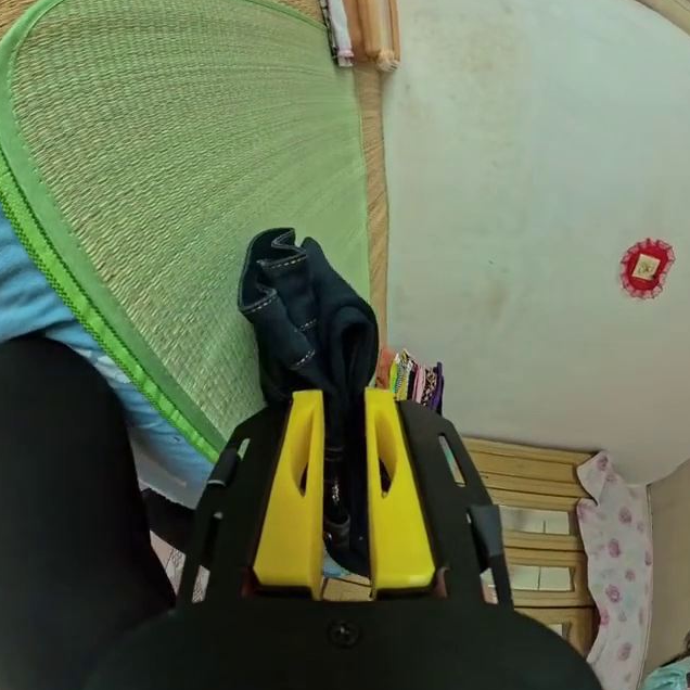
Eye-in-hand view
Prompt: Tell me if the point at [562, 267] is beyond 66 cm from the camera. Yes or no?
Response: Yes.

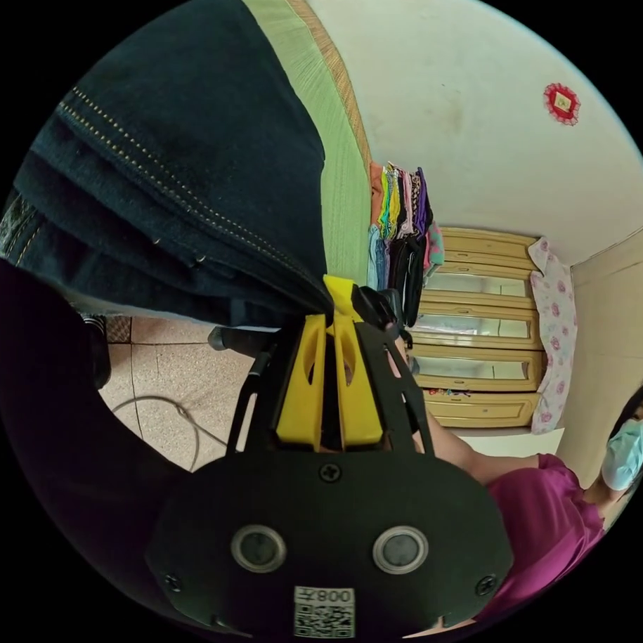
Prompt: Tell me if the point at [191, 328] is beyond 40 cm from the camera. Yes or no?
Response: Yes.

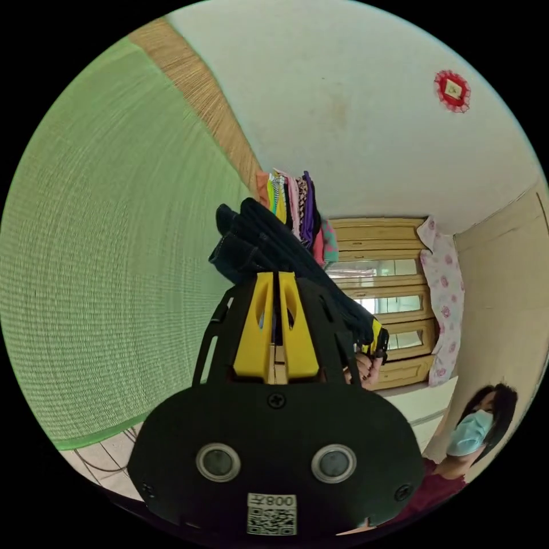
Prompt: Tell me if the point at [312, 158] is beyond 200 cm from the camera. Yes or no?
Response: No.

